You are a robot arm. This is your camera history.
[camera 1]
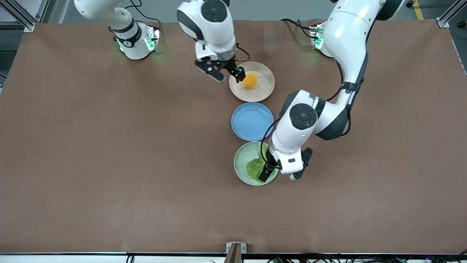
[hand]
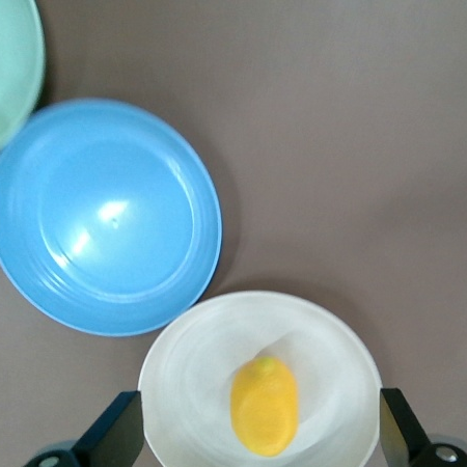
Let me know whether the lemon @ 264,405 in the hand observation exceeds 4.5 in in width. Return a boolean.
false
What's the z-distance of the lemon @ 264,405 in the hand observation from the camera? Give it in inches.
12.8 in
